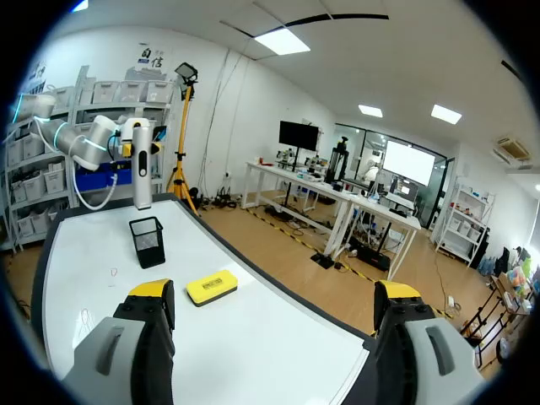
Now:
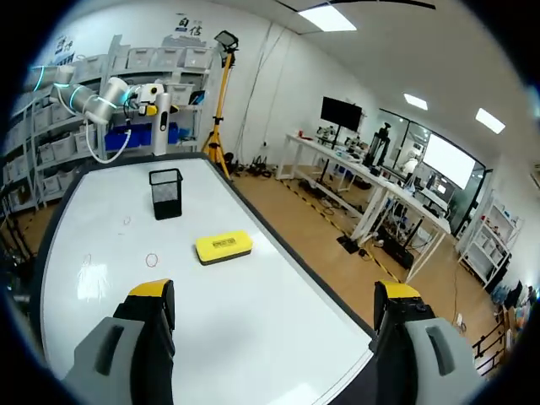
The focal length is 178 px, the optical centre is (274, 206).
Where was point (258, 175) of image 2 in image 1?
[224, 207]
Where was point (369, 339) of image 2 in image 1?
[363, 342]
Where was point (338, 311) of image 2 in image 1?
[327, 325]
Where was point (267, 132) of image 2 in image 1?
[228, 162]
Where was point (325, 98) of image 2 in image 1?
[282, 122]
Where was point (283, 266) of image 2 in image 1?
[268, 295]
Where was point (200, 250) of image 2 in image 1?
[192, 293]
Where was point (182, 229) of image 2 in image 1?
[170, 275]
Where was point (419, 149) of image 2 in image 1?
[378, 156]
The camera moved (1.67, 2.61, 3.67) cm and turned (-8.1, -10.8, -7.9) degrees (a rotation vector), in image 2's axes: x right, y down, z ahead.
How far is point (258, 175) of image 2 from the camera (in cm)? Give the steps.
Match in image 1: (224, 207)
Lens distortion: small
With the camera's turn undone = (224, 207) rotated by (8.1, 10.8, 7.9) degrees = (260, 178)
Shift in y = 178 - 175 = 3 px, too small to triangulate
Estimated depth ~ 275.3 cm
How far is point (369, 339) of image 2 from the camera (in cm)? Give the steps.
Match in image 1: (363, 342)
Lens distortion: too large to triangulate
Estimated depth ~ 22.0 cm
